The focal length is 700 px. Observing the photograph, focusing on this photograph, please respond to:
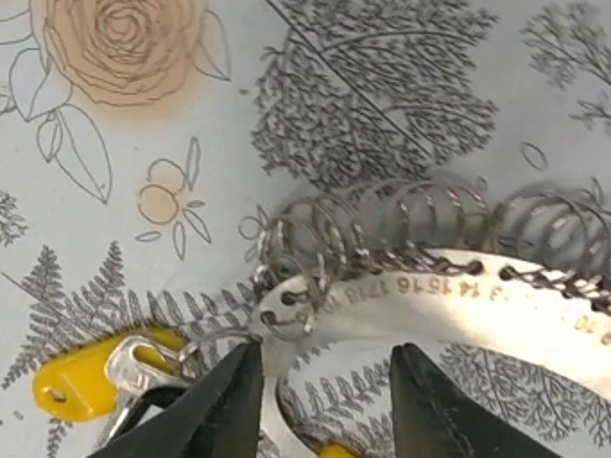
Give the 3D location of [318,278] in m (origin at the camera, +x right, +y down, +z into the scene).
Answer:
(0.003, 0.013, 0.181)

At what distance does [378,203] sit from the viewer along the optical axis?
0.175 m

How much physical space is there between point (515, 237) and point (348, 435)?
2.95 inches

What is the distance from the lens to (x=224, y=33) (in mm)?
166

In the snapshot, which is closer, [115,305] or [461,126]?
[461,126]

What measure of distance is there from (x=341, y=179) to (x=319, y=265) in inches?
0.90

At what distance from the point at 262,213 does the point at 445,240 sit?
4.7cm

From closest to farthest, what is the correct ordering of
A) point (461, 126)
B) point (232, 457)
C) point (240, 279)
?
1. point (232, 457)
2. point (461, 126)
3. point (240, 279)

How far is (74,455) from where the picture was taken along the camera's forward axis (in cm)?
21.3

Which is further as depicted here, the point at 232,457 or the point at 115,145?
the point at 115,145

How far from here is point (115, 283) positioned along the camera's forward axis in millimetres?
191

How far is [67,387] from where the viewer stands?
20.1cm

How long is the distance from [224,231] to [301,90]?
4.2 centimetres

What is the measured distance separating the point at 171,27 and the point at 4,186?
0.062 metres

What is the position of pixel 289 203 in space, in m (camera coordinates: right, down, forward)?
(-0.004, -0.006, 0.178)

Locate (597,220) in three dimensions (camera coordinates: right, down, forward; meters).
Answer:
(0.072, -0.002, 0.170)

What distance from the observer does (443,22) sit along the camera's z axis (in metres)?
0.160

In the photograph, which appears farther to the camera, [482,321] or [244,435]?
[482,321]

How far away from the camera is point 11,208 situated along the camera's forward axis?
0.615 ft

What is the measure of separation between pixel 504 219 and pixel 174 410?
10.2 cm

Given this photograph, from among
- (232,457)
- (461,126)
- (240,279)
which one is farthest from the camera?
(240,279)

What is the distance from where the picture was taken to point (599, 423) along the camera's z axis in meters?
0.189

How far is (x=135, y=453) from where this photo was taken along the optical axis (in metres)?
0.087
